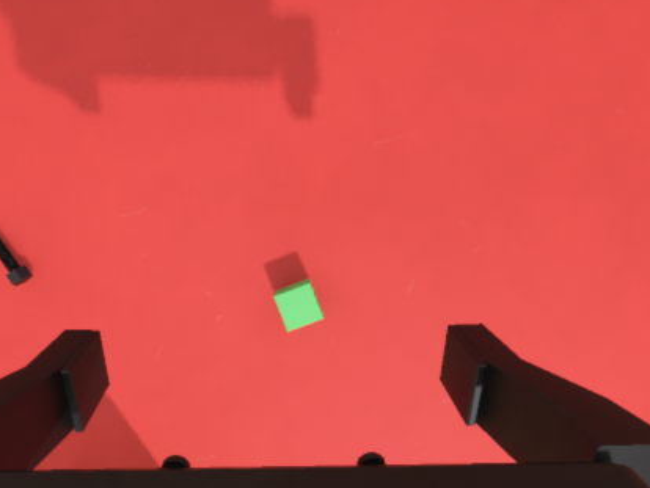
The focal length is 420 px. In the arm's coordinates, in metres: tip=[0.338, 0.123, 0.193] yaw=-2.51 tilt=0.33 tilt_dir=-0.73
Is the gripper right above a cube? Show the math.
Cube: pixel (299, 305)
Where the gripper would land: (288, 296)
Gap right in the image ≈ 0.006 m
Gap up in the image ≈ -0.005 m
Image right, in the arm's axes = (cos(yaw), sin(yaw)) = (cos(-2.51), sin(-2.51)) = (-0.807, -0.590)
Image up, in the arm's axes = (-sin(yaw), cos(yaw)) = (0.590, -0.807)
Move = gap right × image right + gap up × image up = 0.006 × (-0.807, -0.590) + (-0.005) × (0.590, -0.807) = (-0.008, 0.000) m
New position = tip + move = (0.338, 0.123) + (-0.008, 0.000) = (0.330, 0.123) m
Length of the move = √((-0.008)² + 0.000²) = 0.008 m
Lined up (within 0.02 m)? 0.008 < 0.02, so yes
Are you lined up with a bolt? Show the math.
Bolt: pixel (7, 259)
Where the gripper would land: (288, 296)
Gap right in the image ≈ -0.184 m
Gap up in the image ≈ 0.022 m
Image right, in the arm's axes = (cos(yaw), sin(yaw)) = (cos(-2.51), sin(-2.51)) = (-0.807, -0.590)
Image up, in the arm's axes = (-sin(yaw), cos(yaw)) = (0.590, -0.807)
Move = gap right × image right + gap up × image up = -0.184 × (-0.807, -0.590) + 0.022 × (0.590, -0.807) = (0.161, 0.091) m
New position = tip + move = (0.338, 0.123) + (0.161, 0.091) = (0.499, 0.214) m
Length of the move = √(0.161² + 0.091²) = 0.185 m
Lined up (within 0.02 m)? 0.185 ≥ 0.02, so no
